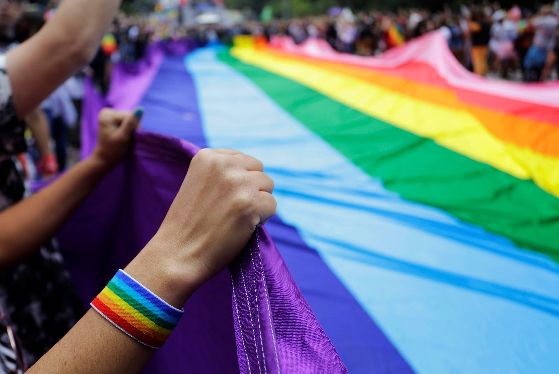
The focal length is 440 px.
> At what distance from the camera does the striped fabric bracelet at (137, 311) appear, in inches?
Depth: 14.0in.
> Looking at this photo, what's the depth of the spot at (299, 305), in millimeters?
391mm from the camera.
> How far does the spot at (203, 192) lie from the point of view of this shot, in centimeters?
I'd say 39.4cm.
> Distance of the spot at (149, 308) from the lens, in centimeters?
Roughly 35.7cm.
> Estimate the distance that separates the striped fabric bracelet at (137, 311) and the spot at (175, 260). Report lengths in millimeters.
My estimate is 50mm.
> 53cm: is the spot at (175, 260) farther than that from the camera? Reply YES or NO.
NO
